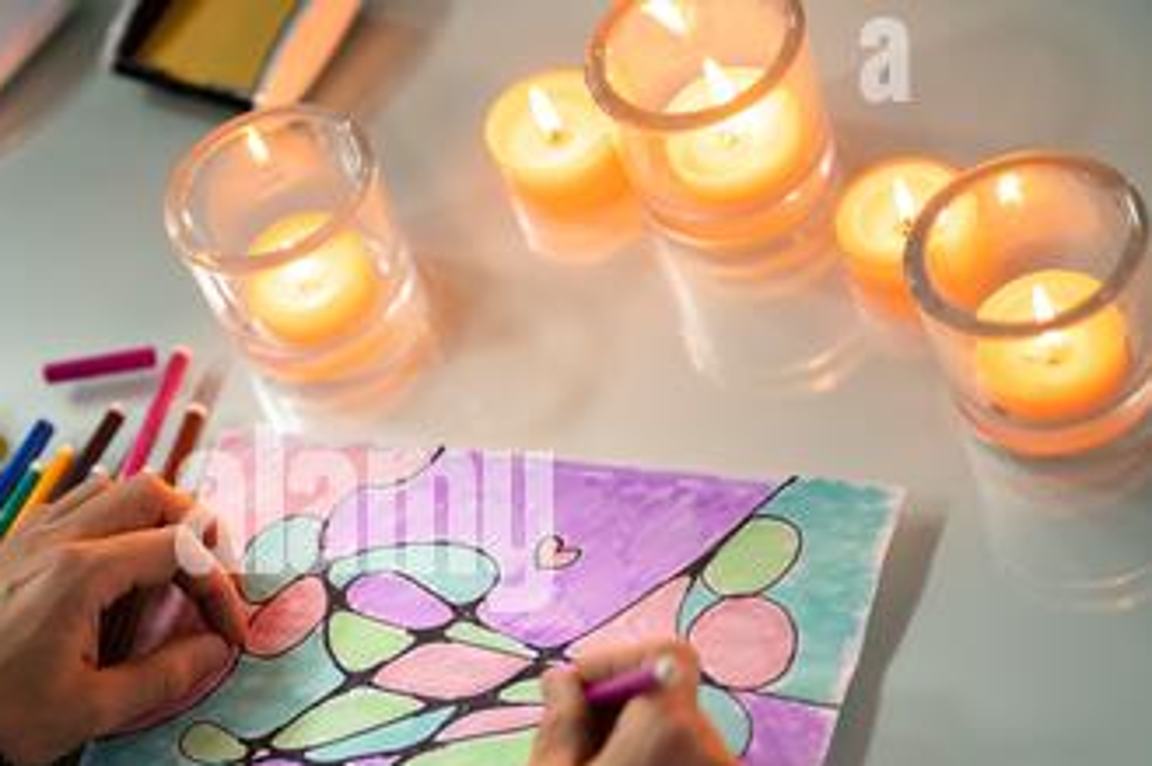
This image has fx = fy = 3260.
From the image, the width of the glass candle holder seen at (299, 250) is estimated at 7.1 centimeters.
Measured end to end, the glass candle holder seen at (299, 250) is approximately 10.1 centimeters.
